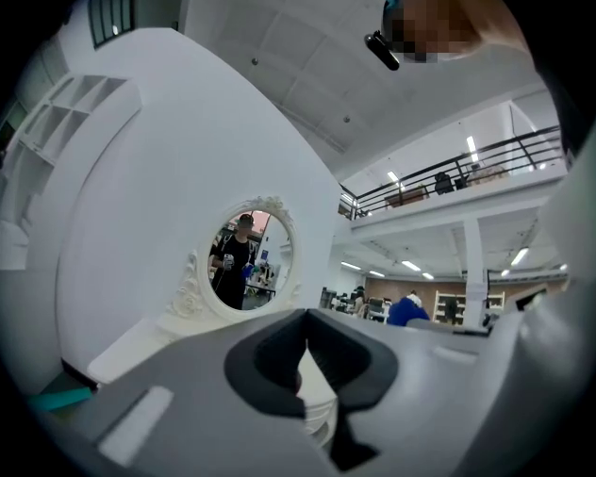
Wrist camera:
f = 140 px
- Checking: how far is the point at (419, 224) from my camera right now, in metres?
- About 2.102 m.
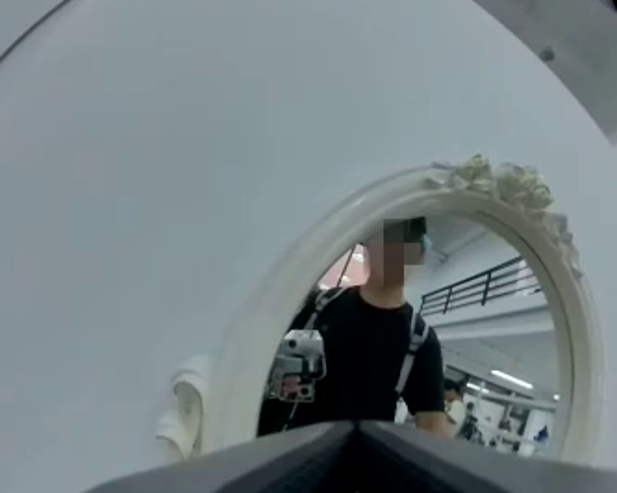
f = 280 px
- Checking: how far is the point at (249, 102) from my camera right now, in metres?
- About 0.377 m.
